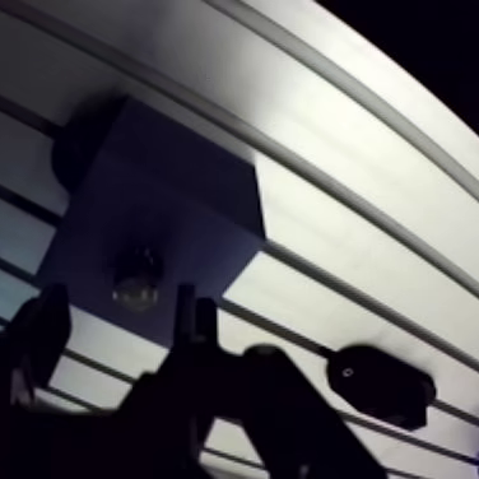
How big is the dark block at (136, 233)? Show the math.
True span ≈ 9.6 cm
Edges: (92, 311), (195, 134)
Span in the image = sqrt((195 - 92)^2 + (311 - 134)^2) = 205 px
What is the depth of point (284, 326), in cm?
32.5
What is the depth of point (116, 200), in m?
0.18
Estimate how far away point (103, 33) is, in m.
0.21
